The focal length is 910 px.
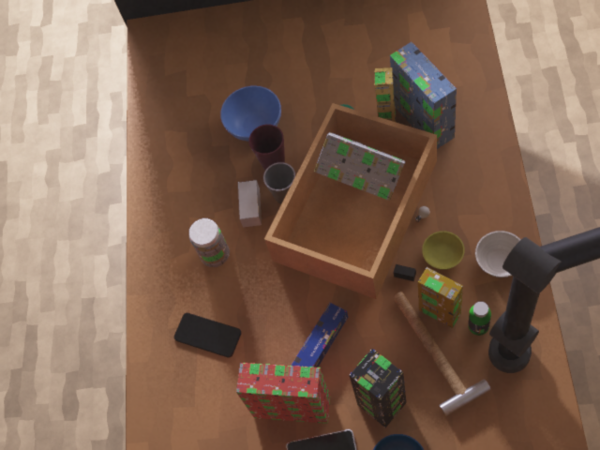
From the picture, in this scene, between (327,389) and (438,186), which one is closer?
(327,389)

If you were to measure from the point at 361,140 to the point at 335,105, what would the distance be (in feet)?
0.412

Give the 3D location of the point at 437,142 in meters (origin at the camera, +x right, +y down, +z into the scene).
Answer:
(0.327, -0.195, 2.170)

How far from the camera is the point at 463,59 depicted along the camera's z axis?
7.546ft

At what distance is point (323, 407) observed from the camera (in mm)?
1863

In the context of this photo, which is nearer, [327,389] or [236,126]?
[327,389]

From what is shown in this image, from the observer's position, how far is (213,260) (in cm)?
209.2

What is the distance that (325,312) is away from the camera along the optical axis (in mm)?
2005

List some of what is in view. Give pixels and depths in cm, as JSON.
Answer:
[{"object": "block", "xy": [249, 203], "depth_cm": 214.6}, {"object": "box", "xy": [440, 297], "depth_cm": 187.6}]

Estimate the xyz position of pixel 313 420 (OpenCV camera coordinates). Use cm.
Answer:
(2.9, 41.3, 192.3)

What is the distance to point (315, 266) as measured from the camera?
202.9cm

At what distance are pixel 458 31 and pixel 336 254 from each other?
2.276 feet

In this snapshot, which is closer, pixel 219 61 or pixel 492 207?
pixel 492 207

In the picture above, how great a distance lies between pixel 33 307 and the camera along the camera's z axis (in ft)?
10.106

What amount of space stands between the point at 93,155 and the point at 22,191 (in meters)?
0.286

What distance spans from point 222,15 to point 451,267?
96.4cm

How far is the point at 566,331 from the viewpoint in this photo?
280.1 cm

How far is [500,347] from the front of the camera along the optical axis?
1.887 m
